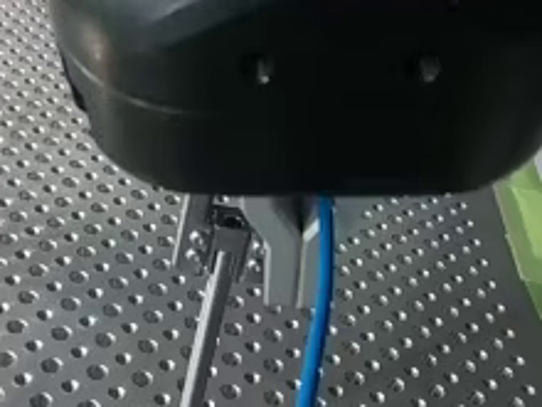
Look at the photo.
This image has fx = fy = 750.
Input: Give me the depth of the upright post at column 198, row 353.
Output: Around 257 millimeters
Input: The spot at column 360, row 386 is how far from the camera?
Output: Around 352 millimeters
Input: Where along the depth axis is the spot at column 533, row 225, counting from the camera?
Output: Around 506 millimeters
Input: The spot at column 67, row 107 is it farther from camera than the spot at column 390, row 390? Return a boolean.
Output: True
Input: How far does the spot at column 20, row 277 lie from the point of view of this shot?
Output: Around 361 millimeters
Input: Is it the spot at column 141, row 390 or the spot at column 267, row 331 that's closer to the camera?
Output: The spot at column 141, row 390
